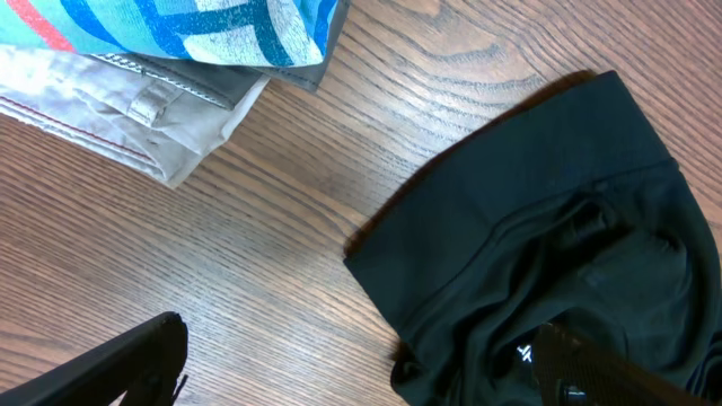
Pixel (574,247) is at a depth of 23.0 centimeters.
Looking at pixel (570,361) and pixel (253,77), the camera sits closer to pixel (570,361).
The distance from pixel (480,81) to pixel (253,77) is 12.4 centimeters.
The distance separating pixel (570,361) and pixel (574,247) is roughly 17.5 centimeters.
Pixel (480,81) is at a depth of 20.7 centimeters.
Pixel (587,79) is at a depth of 21.3 centimeters.
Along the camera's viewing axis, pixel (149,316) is 22.4 centimeters out.
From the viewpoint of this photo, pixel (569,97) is 21.1 centimeters away.
